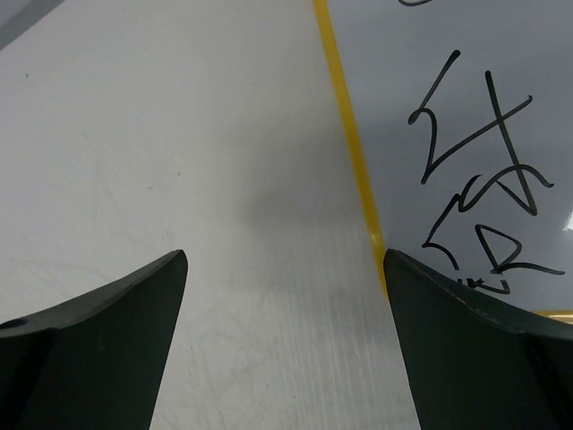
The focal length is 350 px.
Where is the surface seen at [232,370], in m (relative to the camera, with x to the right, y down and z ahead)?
(-0.036, 0.097, 0.225)

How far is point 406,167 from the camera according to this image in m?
0.149

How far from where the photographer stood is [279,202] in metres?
0.185

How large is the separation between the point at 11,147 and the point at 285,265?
1.011 ft

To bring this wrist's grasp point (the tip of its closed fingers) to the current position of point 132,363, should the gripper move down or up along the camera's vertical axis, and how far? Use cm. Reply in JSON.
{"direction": "down", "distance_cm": 2.4}

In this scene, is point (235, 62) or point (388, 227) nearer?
point (388, 227)

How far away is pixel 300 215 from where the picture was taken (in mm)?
180

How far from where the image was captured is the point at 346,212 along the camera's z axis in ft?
0.548

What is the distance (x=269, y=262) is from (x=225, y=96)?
0.094 meters

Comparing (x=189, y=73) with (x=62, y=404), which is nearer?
(x=62, y=404)

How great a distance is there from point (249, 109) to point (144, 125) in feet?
0.279

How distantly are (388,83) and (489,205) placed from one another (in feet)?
0.212

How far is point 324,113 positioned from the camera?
16.4cm

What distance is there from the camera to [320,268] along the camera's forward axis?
179 mm

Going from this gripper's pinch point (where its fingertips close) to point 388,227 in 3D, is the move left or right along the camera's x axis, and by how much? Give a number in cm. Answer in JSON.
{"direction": "right", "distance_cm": 4.7}

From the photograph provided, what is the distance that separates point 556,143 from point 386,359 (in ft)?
0.381

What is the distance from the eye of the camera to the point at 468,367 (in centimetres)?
8.2

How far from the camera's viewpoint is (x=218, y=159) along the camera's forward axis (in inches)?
7.92

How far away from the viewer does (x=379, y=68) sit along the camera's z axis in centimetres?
14.8

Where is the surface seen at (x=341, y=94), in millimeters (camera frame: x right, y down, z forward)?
(25, -57, 158)

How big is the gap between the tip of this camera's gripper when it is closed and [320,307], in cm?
4.8

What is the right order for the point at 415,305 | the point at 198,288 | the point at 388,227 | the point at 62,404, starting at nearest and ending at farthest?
the point at 62,404, the point at 415,305, the point at 388,227, the point at 198,288

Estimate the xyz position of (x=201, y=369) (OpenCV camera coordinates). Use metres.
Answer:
(-0.059, 0.104, 0.241)

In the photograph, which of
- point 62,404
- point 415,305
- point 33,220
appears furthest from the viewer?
point 33,220

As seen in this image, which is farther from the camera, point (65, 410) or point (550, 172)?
point (550, 172)

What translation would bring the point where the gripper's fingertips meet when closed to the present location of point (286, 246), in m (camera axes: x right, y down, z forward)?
(0.001, -0.003, 0.038)

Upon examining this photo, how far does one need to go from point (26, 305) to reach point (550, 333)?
451 mm
